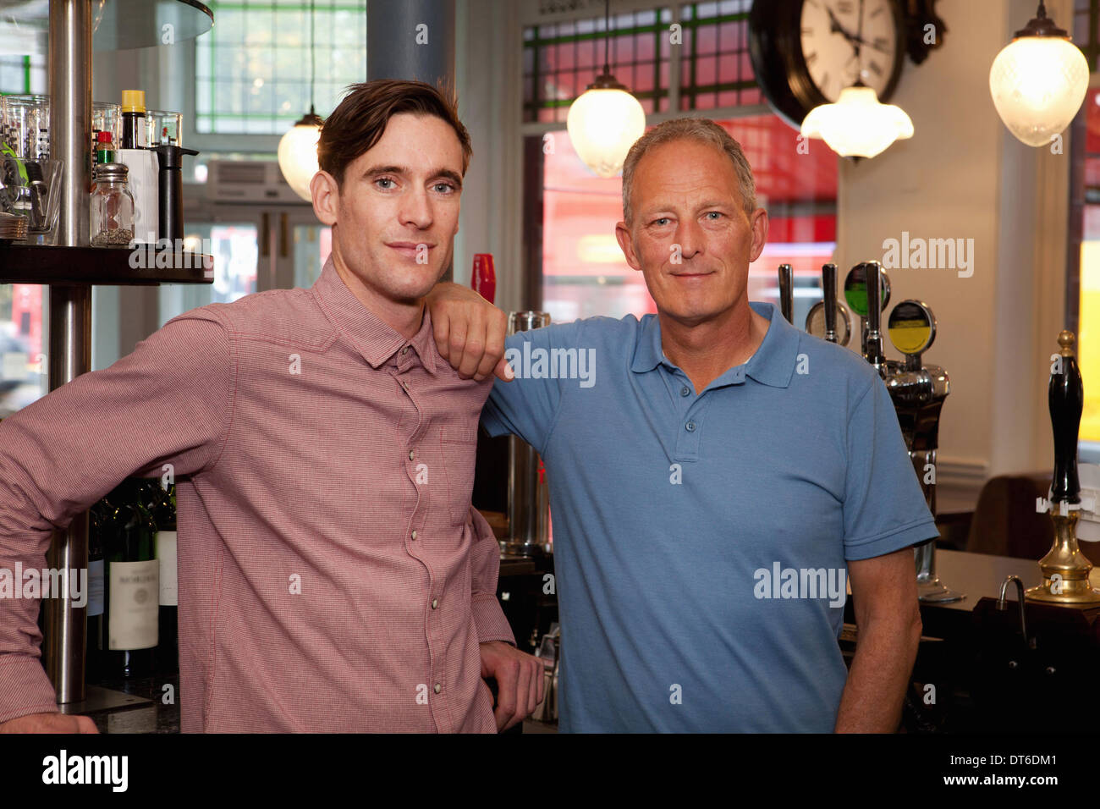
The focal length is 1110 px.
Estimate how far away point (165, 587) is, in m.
1.776
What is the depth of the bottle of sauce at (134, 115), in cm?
174.6
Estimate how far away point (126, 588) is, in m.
1.717
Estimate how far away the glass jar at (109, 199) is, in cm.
163.1
